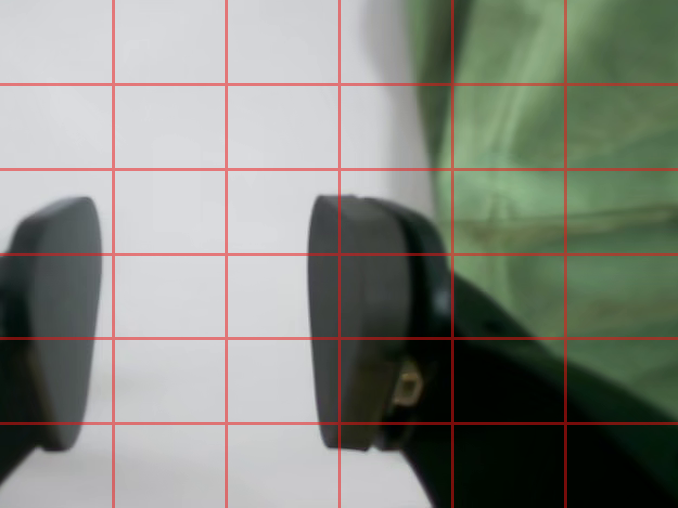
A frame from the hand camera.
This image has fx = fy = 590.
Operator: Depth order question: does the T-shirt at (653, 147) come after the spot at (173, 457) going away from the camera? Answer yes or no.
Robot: no
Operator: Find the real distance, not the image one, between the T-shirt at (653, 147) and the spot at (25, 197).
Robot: around 22.8 cm
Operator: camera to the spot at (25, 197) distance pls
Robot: around 23.7 cm
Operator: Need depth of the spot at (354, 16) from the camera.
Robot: around 18.9 cm
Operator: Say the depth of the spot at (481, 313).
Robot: around 8.9 cm
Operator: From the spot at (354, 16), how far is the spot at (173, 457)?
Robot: around 20.9 cm
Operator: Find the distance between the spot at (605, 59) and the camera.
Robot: around 18.2 cm
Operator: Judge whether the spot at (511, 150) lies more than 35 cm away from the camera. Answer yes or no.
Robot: no
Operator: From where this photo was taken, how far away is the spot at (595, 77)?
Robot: around 18.4 cm
